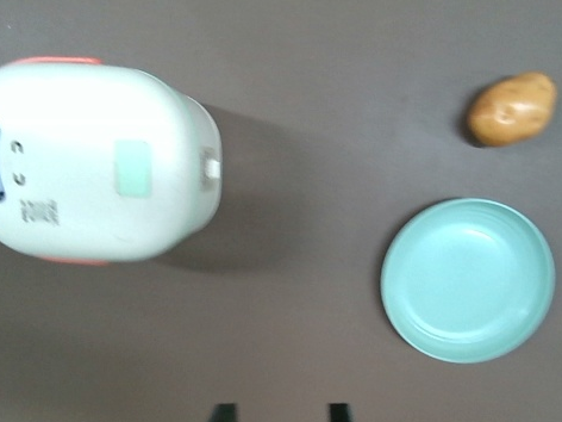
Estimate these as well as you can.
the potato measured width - 0.07 m
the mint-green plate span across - 0.20 m
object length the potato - 0.09 m
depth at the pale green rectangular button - 0.36 m
